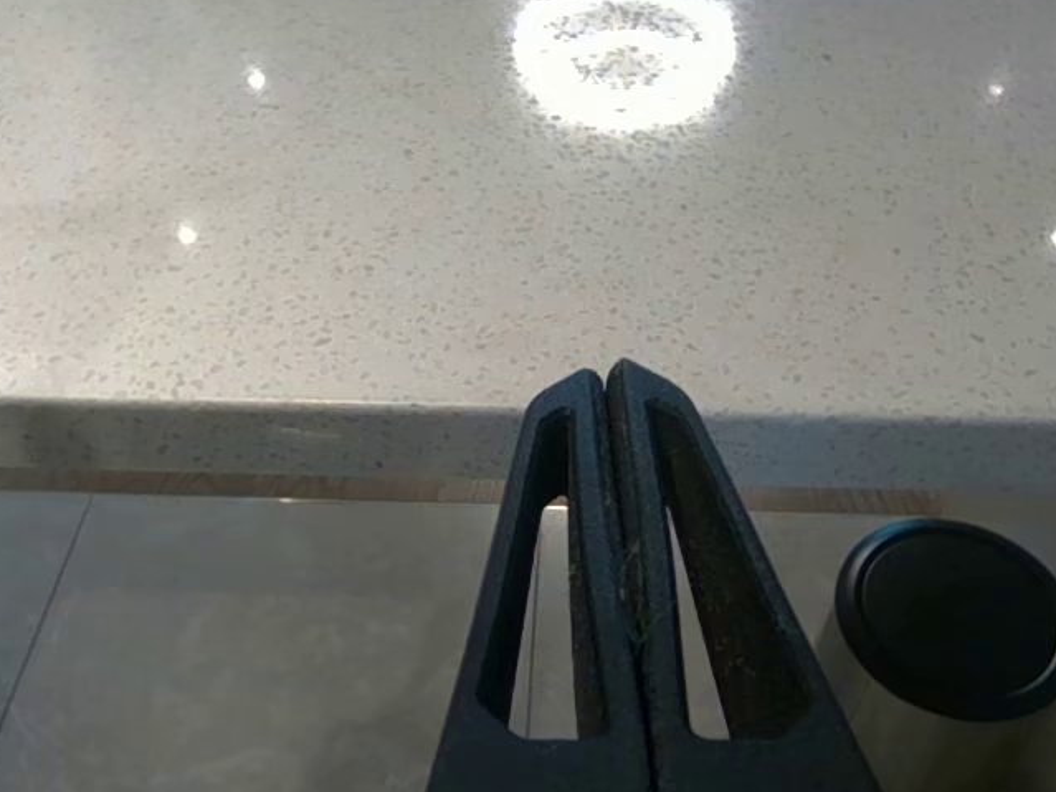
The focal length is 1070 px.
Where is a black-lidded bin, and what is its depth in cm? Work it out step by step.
Position in the image: (954, 612)
Endpoints: (890, 524), (1012, 767)
Span in the image = √((1012 - 890)² + (767 - 524)²) = 272 px
Physical span ≈ 22.9 cm
Distance = focal length × physical span / span in the image = 1070 × 22.9 / 272 = 90.1 cm
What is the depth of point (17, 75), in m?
0.51
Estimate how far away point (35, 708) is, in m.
1.19
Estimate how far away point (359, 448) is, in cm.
36.9
